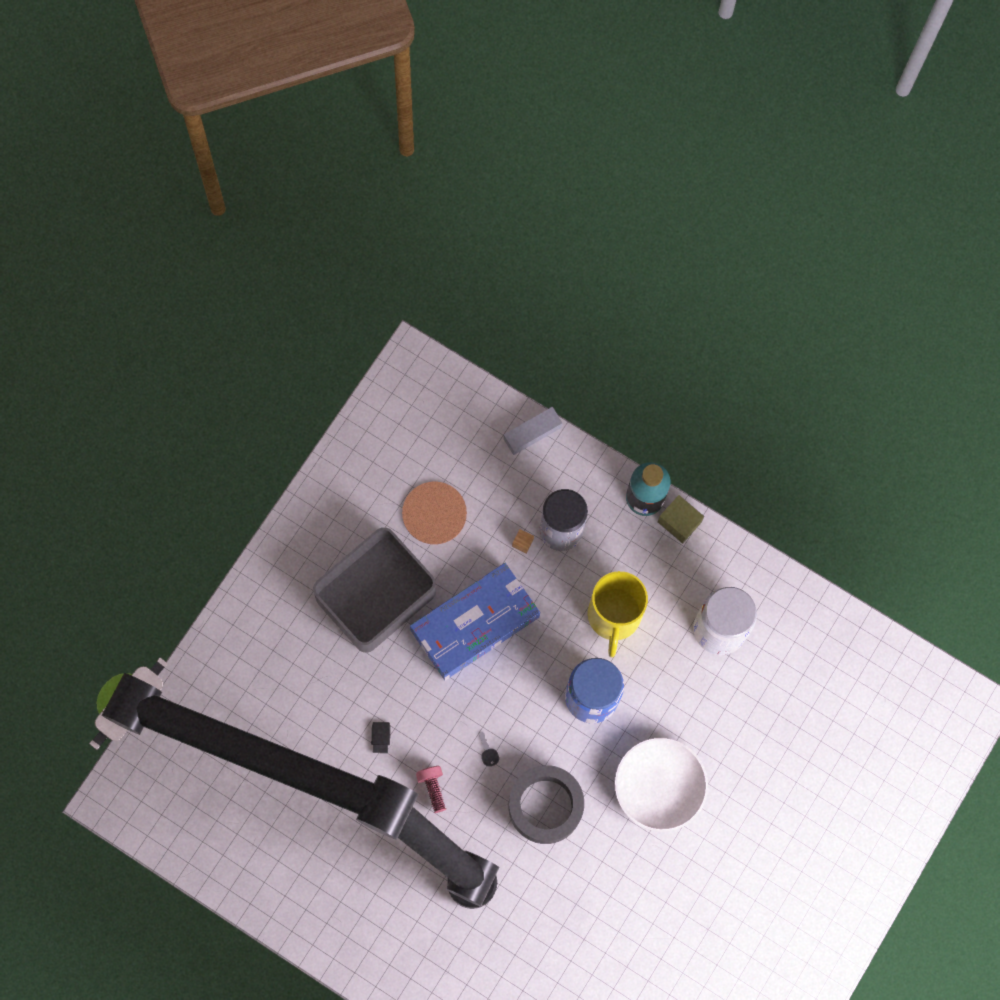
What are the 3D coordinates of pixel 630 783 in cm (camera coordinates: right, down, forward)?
(19.1, 41.5, 297.8)

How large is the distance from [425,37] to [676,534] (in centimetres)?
139.1

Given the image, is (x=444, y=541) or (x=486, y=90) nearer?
(x=444, y=541)

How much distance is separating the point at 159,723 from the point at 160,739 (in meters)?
0.48

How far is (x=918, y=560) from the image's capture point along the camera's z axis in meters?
3.73

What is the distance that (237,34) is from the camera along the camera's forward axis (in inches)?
136.75

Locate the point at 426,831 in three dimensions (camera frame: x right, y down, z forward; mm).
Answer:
(-92, 415, 2547)

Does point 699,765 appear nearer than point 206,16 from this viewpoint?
Yes

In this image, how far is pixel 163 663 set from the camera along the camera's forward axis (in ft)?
8.96

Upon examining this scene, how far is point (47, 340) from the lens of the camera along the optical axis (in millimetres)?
3807

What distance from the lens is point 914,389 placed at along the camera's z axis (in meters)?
3.82

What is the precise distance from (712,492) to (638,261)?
18.64 inches

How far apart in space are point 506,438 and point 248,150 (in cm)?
112.0

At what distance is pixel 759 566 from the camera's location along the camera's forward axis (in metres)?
3.08

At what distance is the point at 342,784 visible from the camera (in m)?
2.45

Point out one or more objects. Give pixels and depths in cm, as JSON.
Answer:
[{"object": "can", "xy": [563, 519], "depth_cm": 296.3}, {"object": "box", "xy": [475, 621], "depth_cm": 300.5}]

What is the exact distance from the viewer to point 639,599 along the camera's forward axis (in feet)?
9.91

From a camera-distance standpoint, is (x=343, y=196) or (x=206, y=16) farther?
(x=343, y=196)
